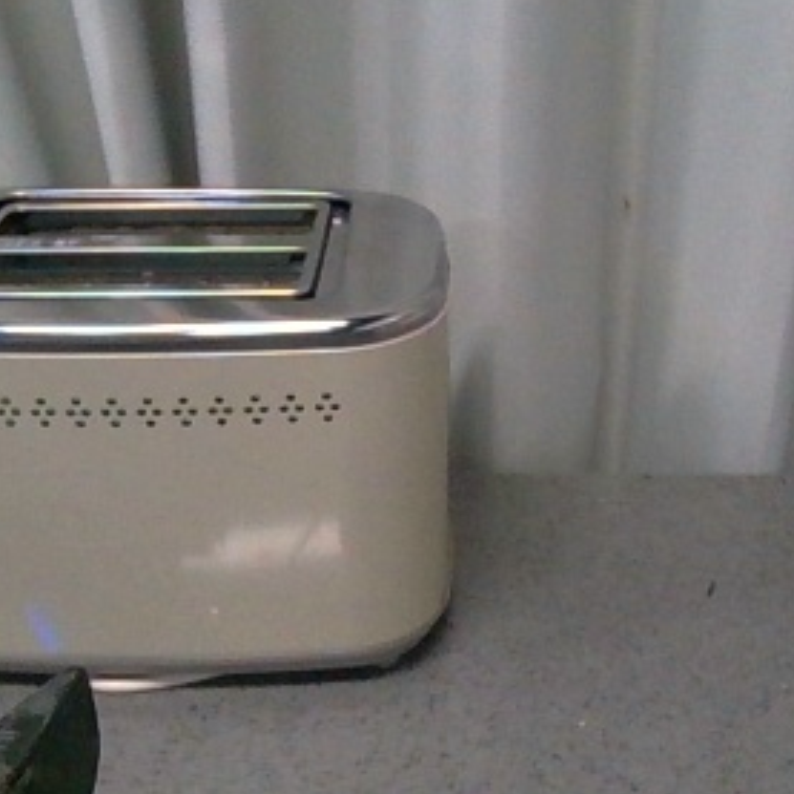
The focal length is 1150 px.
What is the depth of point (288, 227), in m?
0.51
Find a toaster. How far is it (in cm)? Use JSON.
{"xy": [144, 417], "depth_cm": 43.1}
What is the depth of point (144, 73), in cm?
58.3
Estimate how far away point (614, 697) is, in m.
0.51
